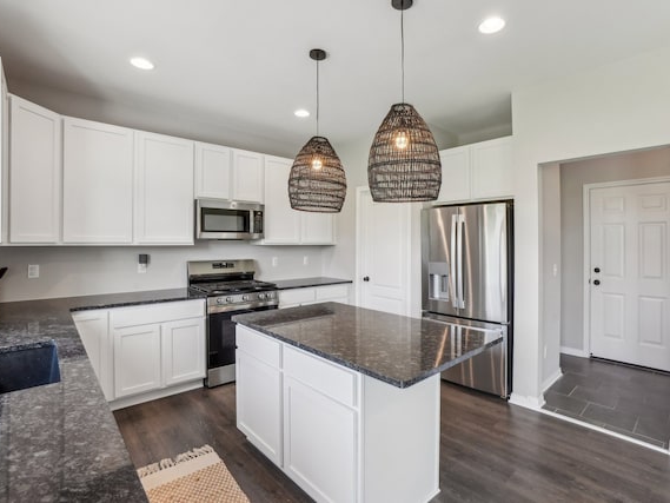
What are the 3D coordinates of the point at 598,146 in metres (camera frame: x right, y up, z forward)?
(1.97, 0.78, 2.63)

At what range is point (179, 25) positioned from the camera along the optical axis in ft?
7.38

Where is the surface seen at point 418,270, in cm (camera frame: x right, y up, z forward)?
(92, -21, 396)

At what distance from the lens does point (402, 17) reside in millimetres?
2097

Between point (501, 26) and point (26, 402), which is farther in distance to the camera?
point (501, 26)

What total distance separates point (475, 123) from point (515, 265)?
171cm

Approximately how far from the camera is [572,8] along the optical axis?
1985mm

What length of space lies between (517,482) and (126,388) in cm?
293

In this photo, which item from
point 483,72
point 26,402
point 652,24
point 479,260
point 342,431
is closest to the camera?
point 26,402

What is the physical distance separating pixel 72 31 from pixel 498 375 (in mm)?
4030

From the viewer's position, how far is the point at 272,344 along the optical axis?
7.18 ft

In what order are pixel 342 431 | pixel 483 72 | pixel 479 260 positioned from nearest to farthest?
pixel 342 431 < pixel 483 72 < pixel 479 260

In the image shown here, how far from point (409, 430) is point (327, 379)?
0.50 meters

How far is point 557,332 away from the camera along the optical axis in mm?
3611

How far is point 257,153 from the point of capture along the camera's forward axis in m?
4.11

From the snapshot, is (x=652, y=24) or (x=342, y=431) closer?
(x=342, y=431)

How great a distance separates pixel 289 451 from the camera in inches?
82.1

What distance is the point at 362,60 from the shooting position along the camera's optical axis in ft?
8.57

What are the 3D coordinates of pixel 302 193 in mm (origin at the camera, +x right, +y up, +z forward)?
(-201, 358, 2268)

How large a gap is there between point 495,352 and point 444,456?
1.18 m

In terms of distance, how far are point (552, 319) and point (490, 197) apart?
1.36m

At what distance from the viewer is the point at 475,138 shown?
14.1 feet
